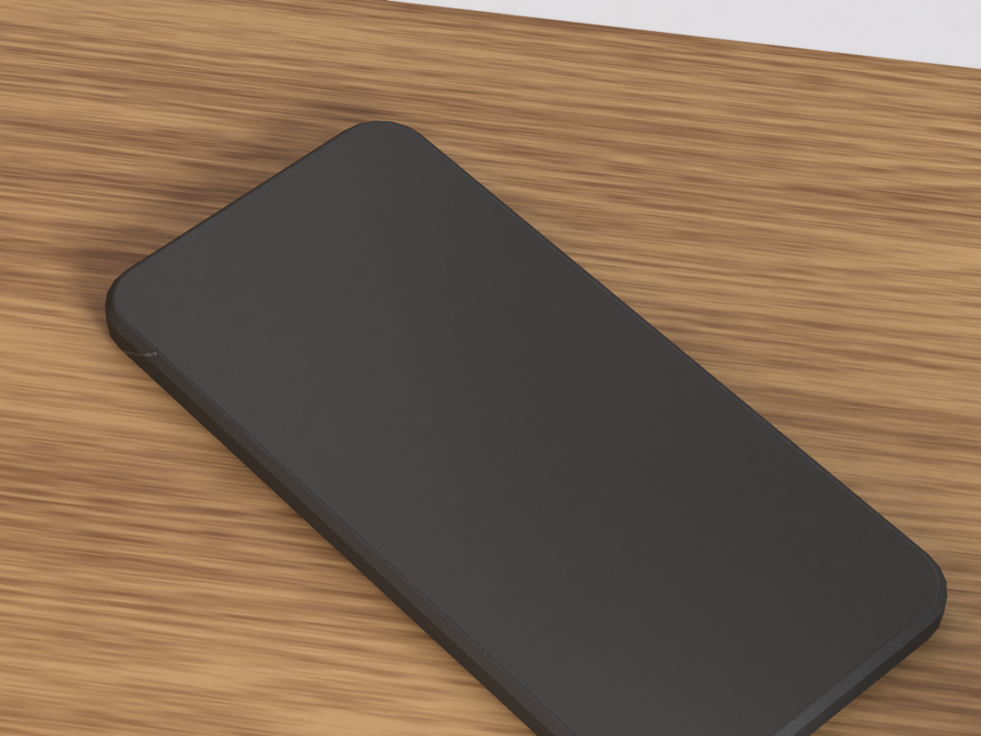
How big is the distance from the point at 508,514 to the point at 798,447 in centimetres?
5.6

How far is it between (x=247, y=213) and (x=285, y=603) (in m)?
0.086

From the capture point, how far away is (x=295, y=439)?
0.612 metres

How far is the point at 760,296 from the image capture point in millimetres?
647

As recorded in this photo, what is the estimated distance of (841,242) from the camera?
2.152ft

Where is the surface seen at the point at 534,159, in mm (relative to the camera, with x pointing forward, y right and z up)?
(668, 9, 42)

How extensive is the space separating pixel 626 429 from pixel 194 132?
116 mm

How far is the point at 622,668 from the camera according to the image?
1.910 feet

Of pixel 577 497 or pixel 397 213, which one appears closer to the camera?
pixel 577 497

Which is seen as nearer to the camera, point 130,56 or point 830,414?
point 830,414

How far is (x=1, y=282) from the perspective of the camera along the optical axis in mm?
645

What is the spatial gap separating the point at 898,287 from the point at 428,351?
0.094 m

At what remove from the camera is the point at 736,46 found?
68.9 cm

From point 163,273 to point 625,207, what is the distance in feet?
0.305

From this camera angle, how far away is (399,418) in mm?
616

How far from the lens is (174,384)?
622 mm

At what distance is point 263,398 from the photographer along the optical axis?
61.8 cm

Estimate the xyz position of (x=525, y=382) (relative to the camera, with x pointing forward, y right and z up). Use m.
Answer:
(0.622, 0.006, -0.003)

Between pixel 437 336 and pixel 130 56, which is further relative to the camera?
pixel 130 56

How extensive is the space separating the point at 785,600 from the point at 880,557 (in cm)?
2.0

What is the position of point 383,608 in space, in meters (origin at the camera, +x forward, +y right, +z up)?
(0.599, -0.019, -0.043)
